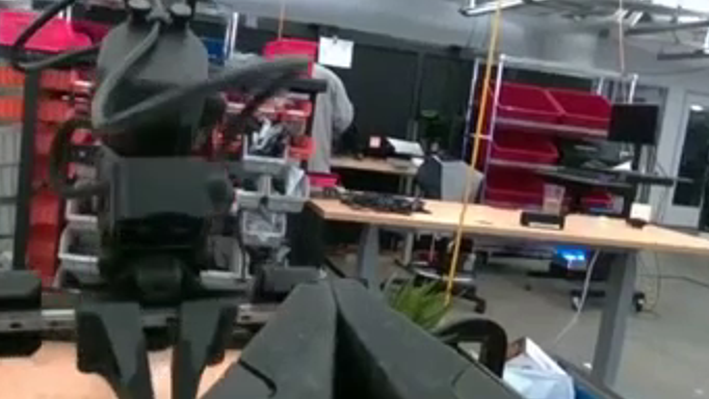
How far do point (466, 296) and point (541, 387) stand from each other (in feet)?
5.25

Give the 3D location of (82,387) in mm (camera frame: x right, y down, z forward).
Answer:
(-242, 167, 572)

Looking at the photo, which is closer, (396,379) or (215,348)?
(396,379)

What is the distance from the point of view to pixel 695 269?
5960mm

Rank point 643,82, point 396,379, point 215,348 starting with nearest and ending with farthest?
point 396,379 → point 215,348 → point 643,82

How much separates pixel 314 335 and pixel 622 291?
3.02m

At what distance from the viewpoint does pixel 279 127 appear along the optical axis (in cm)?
220.7

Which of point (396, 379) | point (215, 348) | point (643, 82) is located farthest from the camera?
point (643, 82)

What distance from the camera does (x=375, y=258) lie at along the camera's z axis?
8.955 ft

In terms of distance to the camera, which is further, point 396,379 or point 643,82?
point 643,82

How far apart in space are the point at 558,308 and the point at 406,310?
11.807 feet

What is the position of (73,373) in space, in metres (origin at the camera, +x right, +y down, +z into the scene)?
(-0.260, 0.161, 0.596)

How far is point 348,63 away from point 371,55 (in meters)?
0.18

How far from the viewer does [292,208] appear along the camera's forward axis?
2189 mm

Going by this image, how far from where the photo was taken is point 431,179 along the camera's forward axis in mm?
3862

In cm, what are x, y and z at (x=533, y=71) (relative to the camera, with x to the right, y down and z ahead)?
(133.4, -97.7, 533.8)

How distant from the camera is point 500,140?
402.0cm

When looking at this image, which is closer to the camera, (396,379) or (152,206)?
(396,379)

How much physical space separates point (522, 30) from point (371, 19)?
4.044 ft

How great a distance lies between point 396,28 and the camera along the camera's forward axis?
5.16 meters

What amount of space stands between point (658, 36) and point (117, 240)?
5.94 m

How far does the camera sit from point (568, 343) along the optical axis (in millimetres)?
3437

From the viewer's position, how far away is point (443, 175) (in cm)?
380.3
